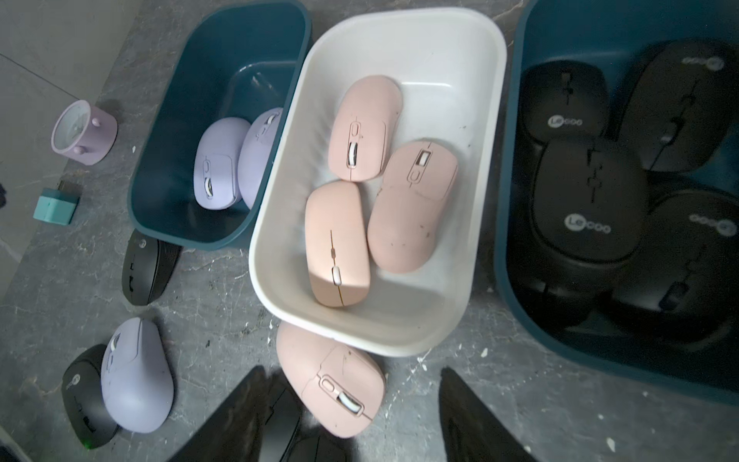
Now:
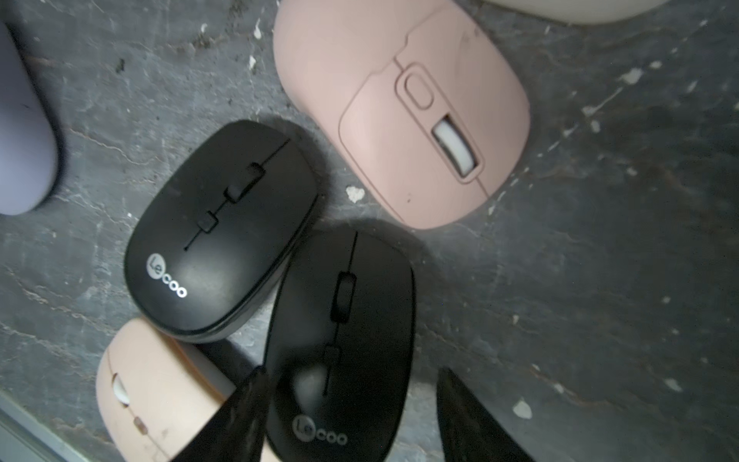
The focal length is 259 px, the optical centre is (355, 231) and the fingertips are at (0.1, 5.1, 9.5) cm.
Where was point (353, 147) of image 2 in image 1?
[307, 406]
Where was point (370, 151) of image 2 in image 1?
[314, 406]
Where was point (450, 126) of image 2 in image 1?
[344, 394]
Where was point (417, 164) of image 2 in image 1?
[334, 413]
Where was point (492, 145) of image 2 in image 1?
[366, 398]
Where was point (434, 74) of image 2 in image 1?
[333, 376]
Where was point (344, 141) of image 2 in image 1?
[304, 402]
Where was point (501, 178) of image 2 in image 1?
[375, 409]
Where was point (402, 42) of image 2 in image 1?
[319, 367]
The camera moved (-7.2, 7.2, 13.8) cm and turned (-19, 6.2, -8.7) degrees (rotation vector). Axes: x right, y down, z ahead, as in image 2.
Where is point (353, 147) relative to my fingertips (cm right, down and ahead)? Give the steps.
Same point in image 1: (307, 406)
Lens distortion: small, but non-square pixels can throw off triangulation
Estimated depth ~ 8.5 cm
Right of the camera ~ -0.1 cm
Down from the camera ~ -2.6 cm
Offset = (right, down, depth) - fingertips = (-0.1, -2.6, 8.5) - (0.1, 5.1, 9.5) = (-0.2, -7.7, -1.0) cm
Is that point where the fingertips would close? no
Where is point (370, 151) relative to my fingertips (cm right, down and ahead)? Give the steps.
Same point in image 1: (314, 406)
Lens distortion: small, but non-square pixels can throw off triangulation
Estimated depth ~ 8.2 cm
Right of the camera = (x - centre x) * depth / focal length = (370 - 355) * 8.2 / 259 = 0.5 cm
Down from the camera = (y - centre y) * depth / focal length = (151 - 231) * 8.2 / 259 = -2.5 cm
Offset = (right, down, depth) - fingertips = (0.5, -2.5, 8.2) - (0.1, 5.1, 9.5) = (0.4, -7.6, -1.3) cm
Is that point where the fingertips would close? no
